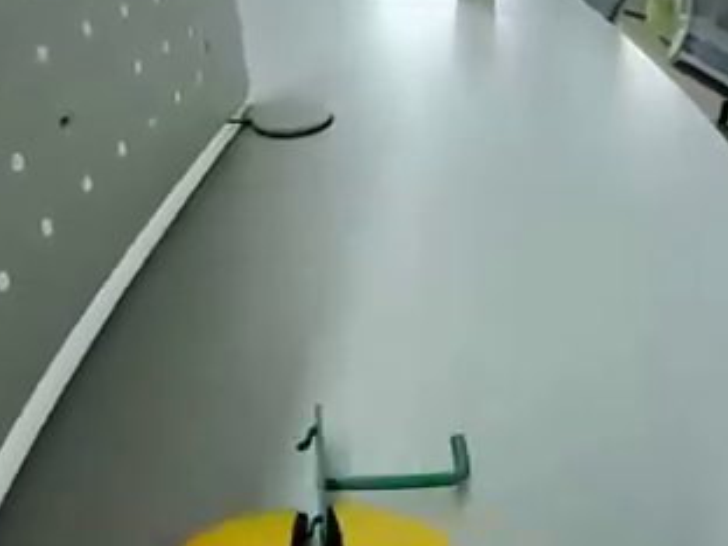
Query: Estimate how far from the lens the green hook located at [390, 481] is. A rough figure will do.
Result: Maybe 13 centimeters.
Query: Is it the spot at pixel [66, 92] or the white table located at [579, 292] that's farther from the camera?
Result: The white table located at [579, 292], by depth.
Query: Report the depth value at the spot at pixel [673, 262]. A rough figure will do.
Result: Close to 20 centimeters.
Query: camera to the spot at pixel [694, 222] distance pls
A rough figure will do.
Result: About 22 centimeters from the camera.
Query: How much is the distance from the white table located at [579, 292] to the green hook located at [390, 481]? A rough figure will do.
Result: I'd say 11 centimeters.
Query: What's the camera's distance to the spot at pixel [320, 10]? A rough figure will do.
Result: Looks like 53 centimeters.
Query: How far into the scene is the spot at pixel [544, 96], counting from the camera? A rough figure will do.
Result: 33 centimeters or so.
